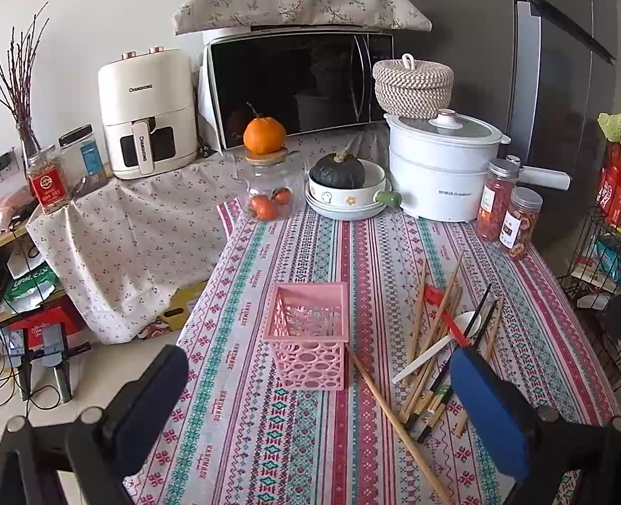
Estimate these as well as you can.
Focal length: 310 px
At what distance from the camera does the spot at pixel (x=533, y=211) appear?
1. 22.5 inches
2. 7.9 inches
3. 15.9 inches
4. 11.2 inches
3
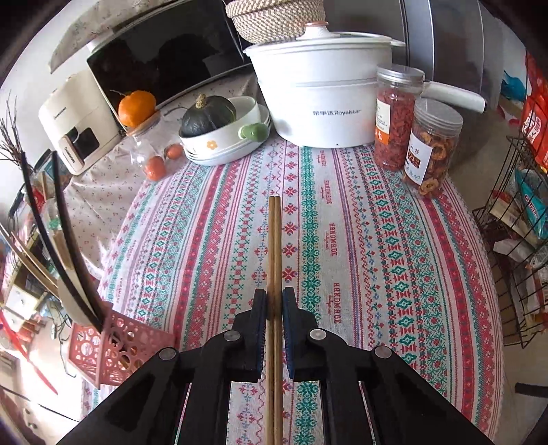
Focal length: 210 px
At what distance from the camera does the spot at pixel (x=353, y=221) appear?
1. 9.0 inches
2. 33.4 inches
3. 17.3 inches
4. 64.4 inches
1
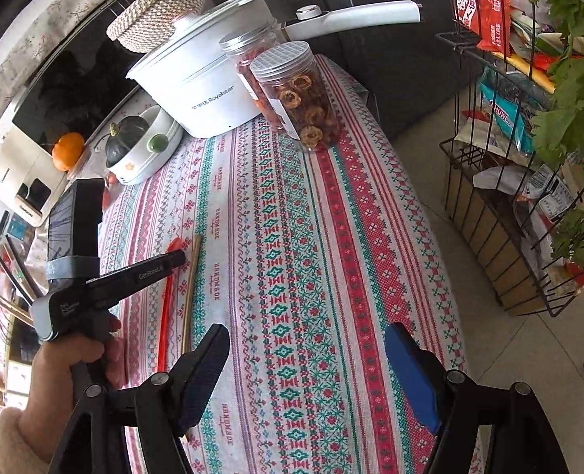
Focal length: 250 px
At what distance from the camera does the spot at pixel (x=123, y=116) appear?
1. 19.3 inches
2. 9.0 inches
1
